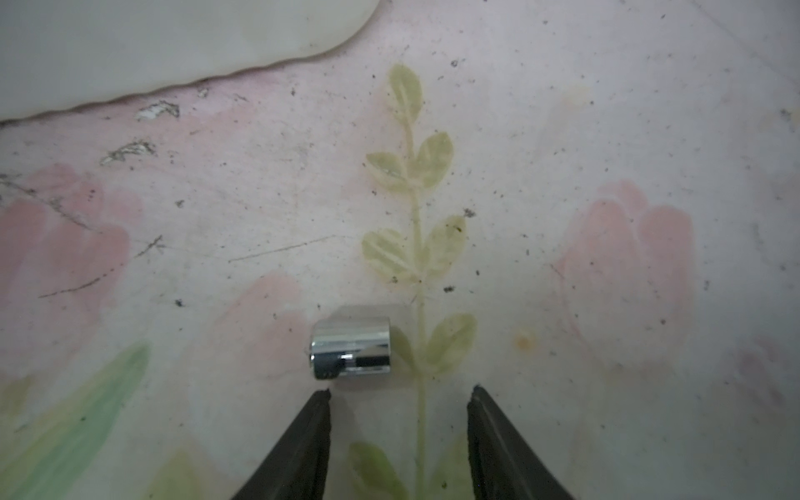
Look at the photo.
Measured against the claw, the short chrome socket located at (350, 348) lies left.
